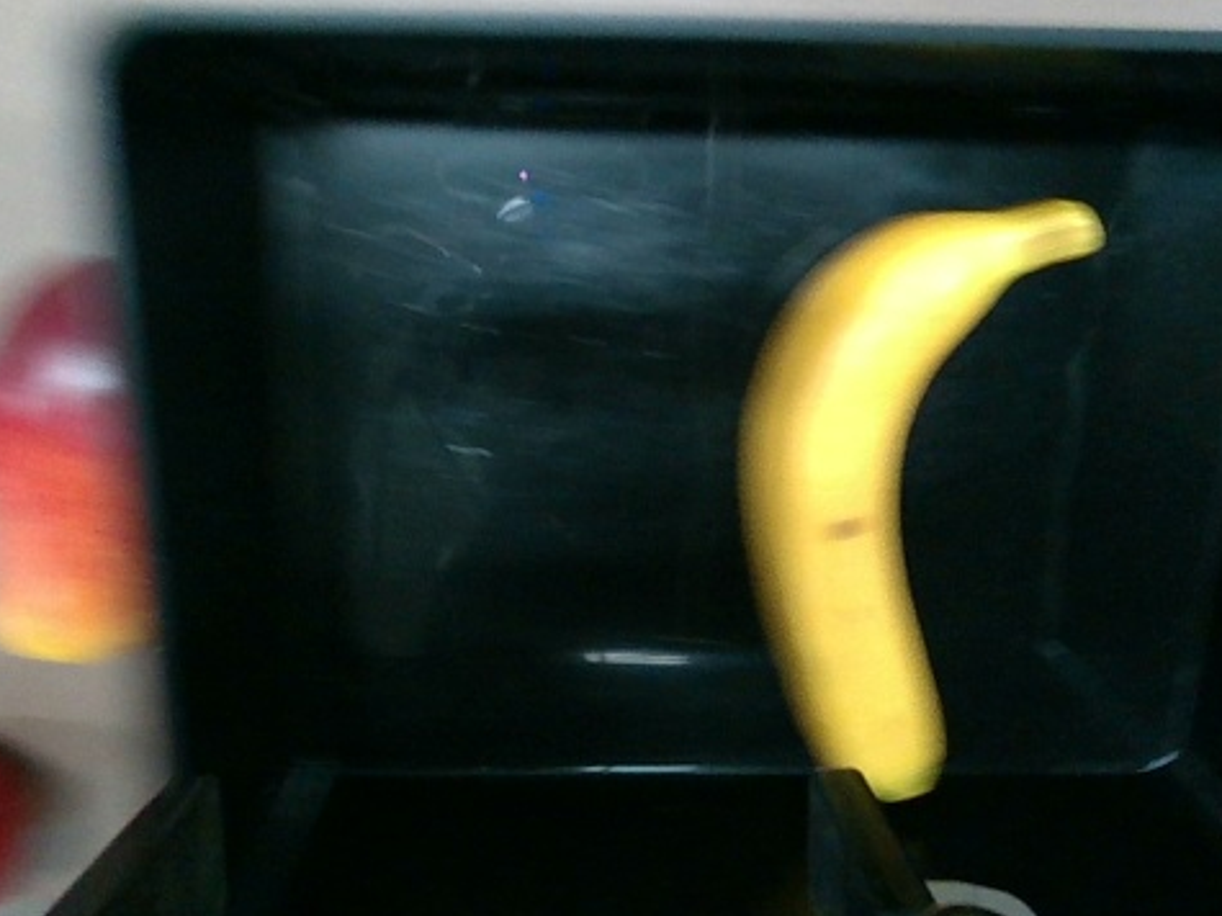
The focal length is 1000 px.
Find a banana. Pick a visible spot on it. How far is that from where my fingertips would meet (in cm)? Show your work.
Where the fingertips would meet: pixel (521, 794), depth: about 16.4 cm
Banana: pixel (860, 343), depth: about 27.1 cm
Forward = object depth - fingertip depth = 27.1 - 16.4 = 10.7 cm
Right of the fingertips: about 8.5 cm
Down from the fingertips: about -8.2 cm
Distance = sqrt(forward^2 + right^2 + down^2) = sqrt(10.7^2 + 8.5^2 + (-8.2)^2) = 15.9 cm
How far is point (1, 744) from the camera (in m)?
0.34
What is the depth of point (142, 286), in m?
0.21
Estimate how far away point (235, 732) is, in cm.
26.5
